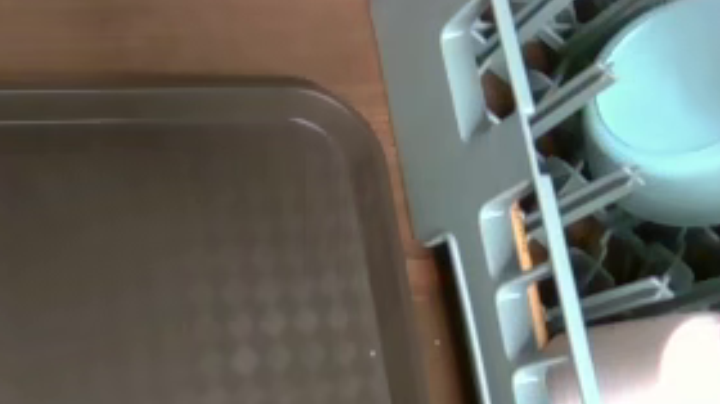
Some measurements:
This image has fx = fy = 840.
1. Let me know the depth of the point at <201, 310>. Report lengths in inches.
16.0 in
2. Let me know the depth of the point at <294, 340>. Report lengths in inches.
16.6 in
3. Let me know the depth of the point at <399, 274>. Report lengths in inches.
17.9 in
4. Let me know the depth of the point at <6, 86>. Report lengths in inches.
16.0 in
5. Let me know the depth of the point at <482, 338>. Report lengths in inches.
16.4 in
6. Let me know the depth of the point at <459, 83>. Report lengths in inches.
17.4 in
